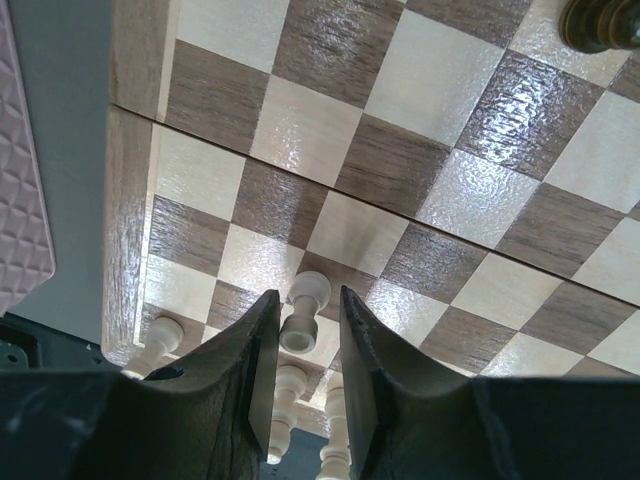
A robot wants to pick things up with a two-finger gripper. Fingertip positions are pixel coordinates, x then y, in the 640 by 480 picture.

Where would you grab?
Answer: [[126, 311], [199, 361]]

